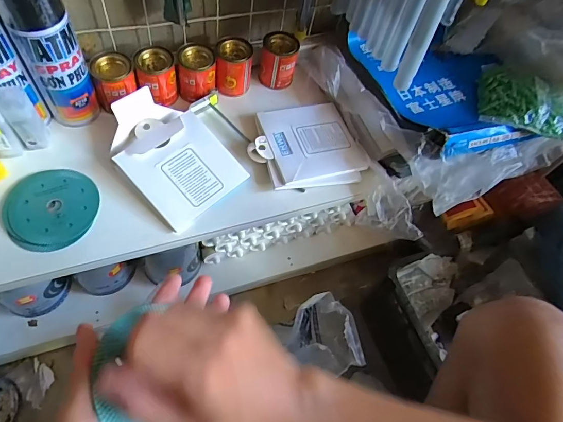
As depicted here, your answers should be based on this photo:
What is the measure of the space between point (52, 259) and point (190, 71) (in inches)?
12.12

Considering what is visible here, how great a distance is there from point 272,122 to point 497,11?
401 millimetres

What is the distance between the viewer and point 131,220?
0.454 metres

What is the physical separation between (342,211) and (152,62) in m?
0.459

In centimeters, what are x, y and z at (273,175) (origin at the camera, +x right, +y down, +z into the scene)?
(-1.2, -4.9, 50.4)

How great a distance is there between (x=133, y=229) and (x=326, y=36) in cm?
45.1

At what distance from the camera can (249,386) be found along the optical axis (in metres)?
0.223

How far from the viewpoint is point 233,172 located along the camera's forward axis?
504 millimetres

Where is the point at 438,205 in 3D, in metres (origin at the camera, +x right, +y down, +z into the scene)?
(0.210, -0.007, 0.514)

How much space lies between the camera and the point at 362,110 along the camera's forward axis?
0.561 metres

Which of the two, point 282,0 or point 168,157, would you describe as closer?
point 168,157

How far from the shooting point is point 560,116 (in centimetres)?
53.1

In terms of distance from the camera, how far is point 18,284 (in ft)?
1.343

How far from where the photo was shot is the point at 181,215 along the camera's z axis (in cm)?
46.4

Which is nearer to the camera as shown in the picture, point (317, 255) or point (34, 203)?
point (34, 203)

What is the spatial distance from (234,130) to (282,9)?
0.699ft

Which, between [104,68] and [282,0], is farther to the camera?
[282,0]

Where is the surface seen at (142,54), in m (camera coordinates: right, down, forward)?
(-0.194, -0.218, 0.504)

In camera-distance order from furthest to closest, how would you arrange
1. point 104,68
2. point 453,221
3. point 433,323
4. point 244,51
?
point 453,221 > point 433,323 > point 244,51 > point 104,68

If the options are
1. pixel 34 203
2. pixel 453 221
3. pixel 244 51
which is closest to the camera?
pixel 34 203

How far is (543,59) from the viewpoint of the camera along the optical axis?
1.825 ft

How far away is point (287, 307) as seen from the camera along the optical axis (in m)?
0.796

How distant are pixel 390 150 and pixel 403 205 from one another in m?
0.077
